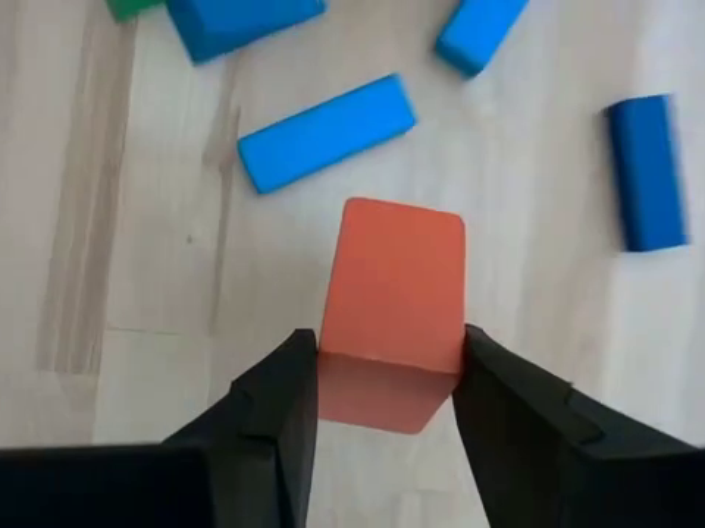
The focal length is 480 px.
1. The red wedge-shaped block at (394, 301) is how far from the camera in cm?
9.8 cm
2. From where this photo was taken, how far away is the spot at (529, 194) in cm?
23.0 cm
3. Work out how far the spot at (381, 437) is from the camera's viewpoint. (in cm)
22.2 cm
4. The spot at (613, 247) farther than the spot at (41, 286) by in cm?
3.8 cm
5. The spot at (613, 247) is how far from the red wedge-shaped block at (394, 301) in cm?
18.5 cm
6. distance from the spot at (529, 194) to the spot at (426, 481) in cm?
14.6 cm
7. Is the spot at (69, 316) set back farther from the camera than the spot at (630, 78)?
no
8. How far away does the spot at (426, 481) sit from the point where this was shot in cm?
22.5 cm
